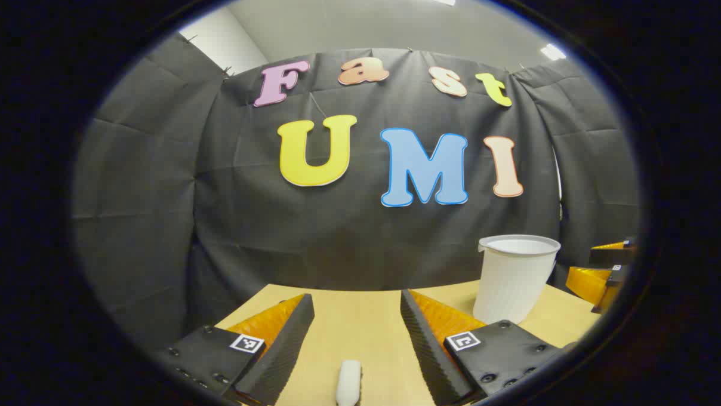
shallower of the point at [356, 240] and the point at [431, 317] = the point at [431, 317]
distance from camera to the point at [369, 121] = 21.5 inches
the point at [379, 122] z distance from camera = 21.5 inches
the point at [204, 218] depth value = 21.9 inches
